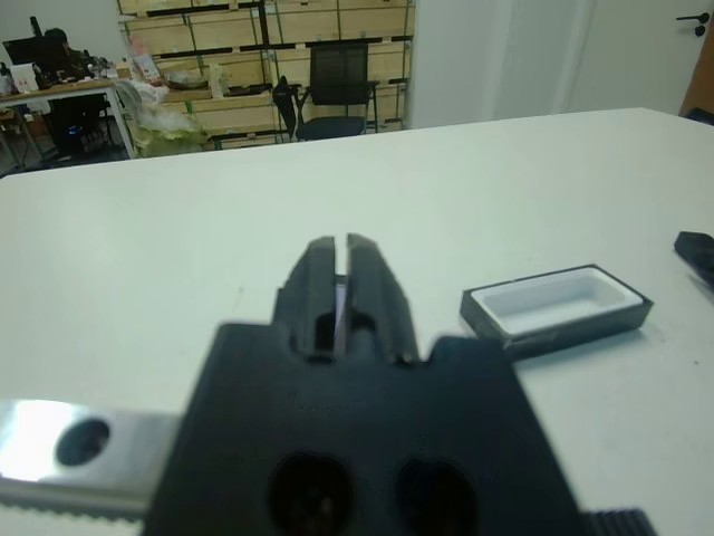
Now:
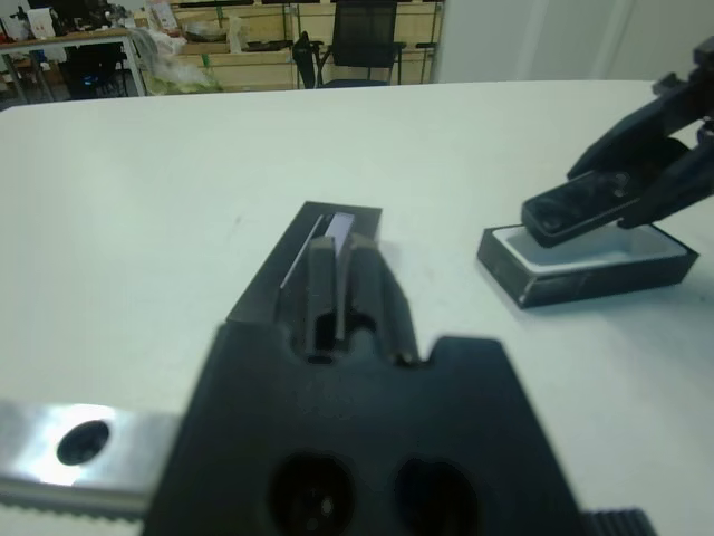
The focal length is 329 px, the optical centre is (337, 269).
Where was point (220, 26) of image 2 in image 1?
[201, 73]
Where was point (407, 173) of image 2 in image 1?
[390, 228]
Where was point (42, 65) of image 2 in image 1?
[26, 116]
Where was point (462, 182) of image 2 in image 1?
[441, 235]
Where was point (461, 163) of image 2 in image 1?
[438, 215]
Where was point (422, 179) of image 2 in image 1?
[404, 234]
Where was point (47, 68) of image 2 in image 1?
[30, 119]
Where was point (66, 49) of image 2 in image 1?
[50, 102]
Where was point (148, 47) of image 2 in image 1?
[132, 97]
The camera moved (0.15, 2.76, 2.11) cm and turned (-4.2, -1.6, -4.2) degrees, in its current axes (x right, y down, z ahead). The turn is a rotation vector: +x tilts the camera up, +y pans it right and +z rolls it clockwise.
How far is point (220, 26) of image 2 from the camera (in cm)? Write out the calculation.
Same point in image 1: (201, 73)
Lens distortion: small
Corrected for the turn = (201, 73) rotated by (4.2, 1.6, 4.2) degrees = (221, 31)
Parallax in y = 31 - 26 = 5 px, too small to triangulate
Depth ≈ 196.7 cm
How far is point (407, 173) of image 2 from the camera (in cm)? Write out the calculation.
Same point in image 1: (390, 228)
Lens distortion: small
Corrected for the turn = (390, 228) rotated by (4.2, 1.6, 4.2) degrees = (404, 207)
Parallax in y = 207 - 173 = 34 px
Pixels from centre = 207 - 269 = -62 px
Depth = (focal length × move down - pixels from centre × move ahead) / parallax = (329 × 2.76 - (-62) × 2.11) / 34 = (908.04 - (-130.82)) / 34 = 1038.86 / 34 = 30.6 cm
